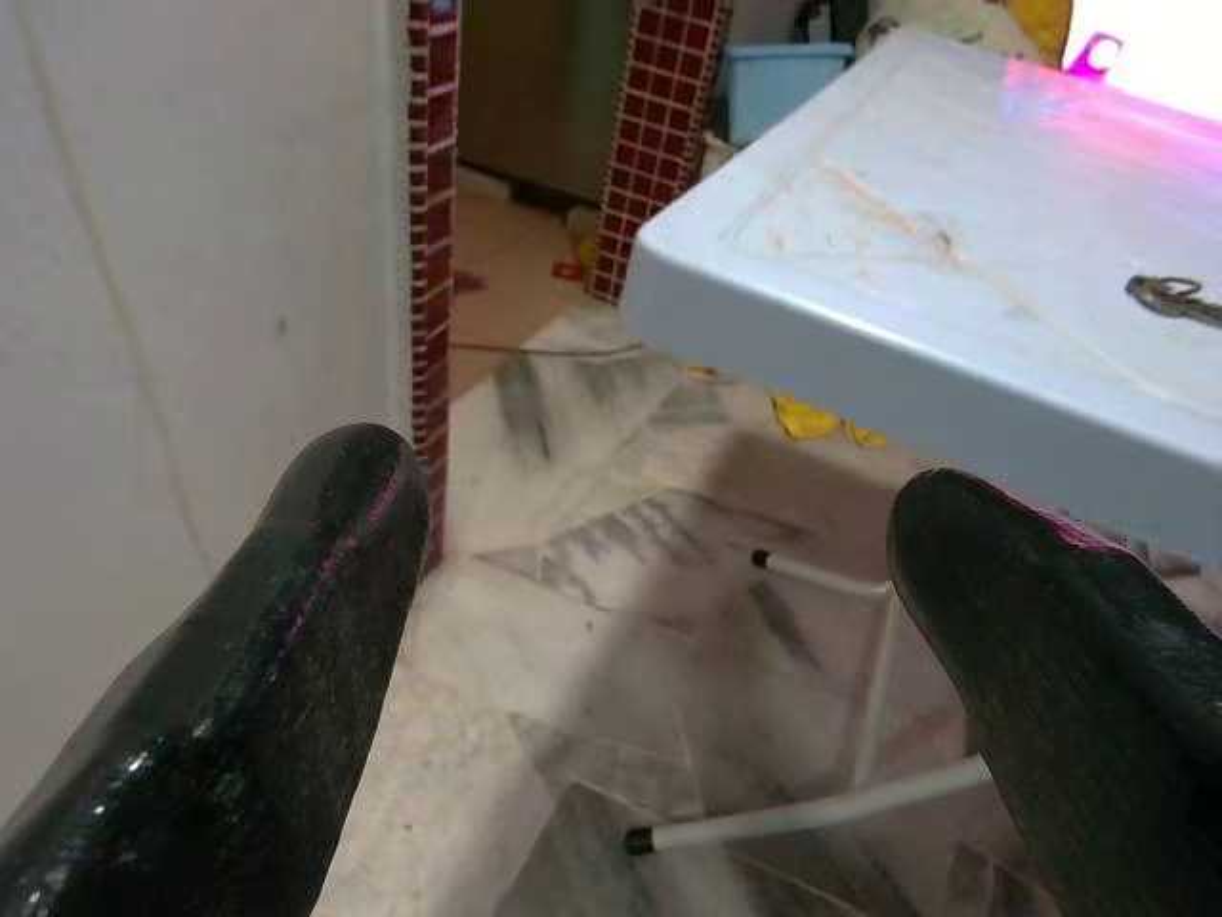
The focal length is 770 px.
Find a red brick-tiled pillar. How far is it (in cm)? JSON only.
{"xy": [676, 37], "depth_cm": 134.0}
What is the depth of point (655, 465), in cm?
127.7
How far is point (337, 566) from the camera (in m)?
0.07
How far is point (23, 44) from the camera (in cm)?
39.1
